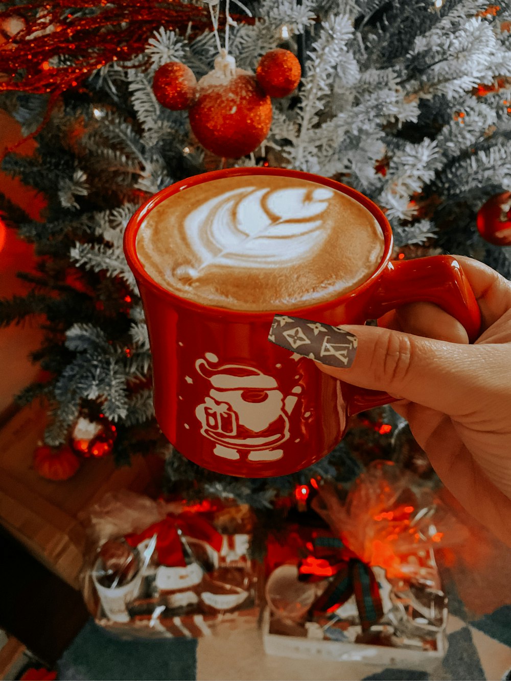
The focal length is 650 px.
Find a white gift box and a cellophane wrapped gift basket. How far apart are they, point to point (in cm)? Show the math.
White gift box: at (351, 650), depth ≈ 79.9 cm
Cellophane wrapped gift basket: at (363, 577), depth ≈ 81.3 cm
Gap across the image ≈ 8.7 cm
Depth gap = 81.3 − 79.9 = 1.4 cm
Distance = √(gap across the image² + depth gap²) = √(8.7² + 1.4²) = 8.8 cm
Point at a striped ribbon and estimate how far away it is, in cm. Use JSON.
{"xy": [348, 583], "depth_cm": 81.3}
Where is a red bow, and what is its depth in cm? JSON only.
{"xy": [173, 536], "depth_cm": 83.0}
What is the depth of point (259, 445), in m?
0.50
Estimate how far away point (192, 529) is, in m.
0.85
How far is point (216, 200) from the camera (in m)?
0.54
